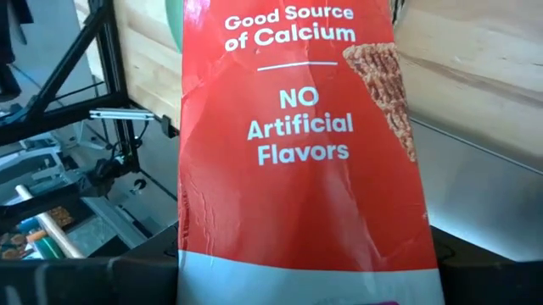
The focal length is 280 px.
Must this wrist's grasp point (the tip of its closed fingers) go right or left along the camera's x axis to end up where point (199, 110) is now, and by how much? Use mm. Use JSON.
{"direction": "left", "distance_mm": 28}

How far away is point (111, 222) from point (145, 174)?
2.928ft

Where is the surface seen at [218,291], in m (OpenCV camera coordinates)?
(-0.010, 0.028, 0.057)

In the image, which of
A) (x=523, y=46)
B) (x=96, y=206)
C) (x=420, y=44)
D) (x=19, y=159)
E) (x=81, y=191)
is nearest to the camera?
(x=523, y=46)

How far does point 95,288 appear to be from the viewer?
0.116 feet

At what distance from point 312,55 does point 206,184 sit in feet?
0.129

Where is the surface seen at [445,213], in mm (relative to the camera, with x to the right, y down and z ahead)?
(241, 82, 372)

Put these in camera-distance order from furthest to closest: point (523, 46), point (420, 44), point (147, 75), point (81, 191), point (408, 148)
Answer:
point (81, 191)
point (147, 75)
point (420, 44)
point (523, 46)
point (408, 148)

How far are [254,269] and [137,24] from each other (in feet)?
2.232

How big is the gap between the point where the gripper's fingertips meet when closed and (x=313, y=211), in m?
0.053

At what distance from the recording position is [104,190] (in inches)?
33.12

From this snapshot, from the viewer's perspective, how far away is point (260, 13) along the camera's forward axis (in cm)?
6.9

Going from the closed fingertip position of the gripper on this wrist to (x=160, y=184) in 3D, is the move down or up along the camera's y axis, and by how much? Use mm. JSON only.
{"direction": "down", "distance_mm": 283}

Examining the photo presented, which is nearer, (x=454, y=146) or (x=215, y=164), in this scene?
(x=215, y=164)

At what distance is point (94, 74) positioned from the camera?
0.800 meters

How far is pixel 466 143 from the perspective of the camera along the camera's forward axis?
0.327 m

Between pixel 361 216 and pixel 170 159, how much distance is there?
2523mm

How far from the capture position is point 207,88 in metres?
0.070

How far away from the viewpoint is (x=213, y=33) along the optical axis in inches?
2.88

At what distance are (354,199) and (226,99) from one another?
0.038 metres

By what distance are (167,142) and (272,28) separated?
7.910 feet

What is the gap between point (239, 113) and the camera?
0.212 feet

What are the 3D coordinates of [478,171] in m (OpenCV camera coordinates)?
(0.254, 0.021, 0.329)

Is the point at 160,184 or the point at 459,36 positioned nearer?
the point at 459,36

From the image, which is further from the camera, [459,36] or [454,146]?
[454,146]

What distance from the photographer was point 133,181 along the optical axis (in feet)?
9.780

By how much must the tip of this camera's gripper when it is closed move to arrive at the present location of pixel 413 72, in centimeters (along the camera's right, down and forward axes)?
(16.5, -11.8, 22.1)
